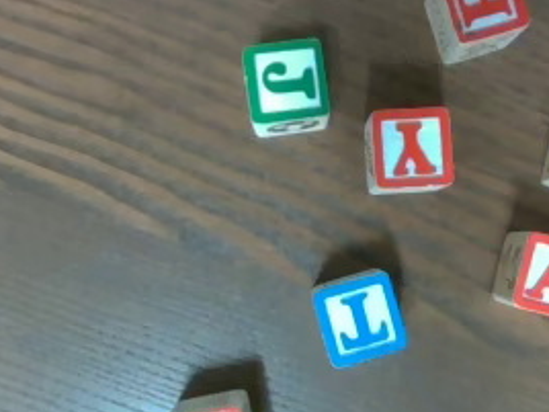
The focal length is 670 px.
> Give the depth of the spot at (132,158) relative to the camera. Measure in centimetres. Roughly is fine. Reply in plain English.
Seen from the camera, the spot at (132,158) lies at a depth of 29 centimetres.
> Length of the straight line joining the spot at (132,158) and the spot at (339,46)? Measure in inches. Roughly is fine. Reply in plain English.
As the crow flies, the spot at (132,158) to the spot at (339,46) is 4 inches.
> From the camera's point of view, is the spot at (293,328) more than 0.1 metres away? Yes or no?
Yes.
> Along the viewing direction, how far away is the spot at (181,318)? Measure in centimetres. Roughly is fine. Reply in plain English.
The distance from the camera to the spot at (181,318) is 28 centimetres.
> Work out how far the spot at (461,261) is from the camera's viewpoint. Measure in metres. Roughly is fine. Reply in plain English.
The estimated depth of the spot at (461,261) from the camera is 0.28 metres.
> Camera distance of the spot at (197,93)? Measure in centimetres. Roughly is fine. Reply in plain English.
Measured from the camera, the spot at (197,93) is 29 centimetres away.
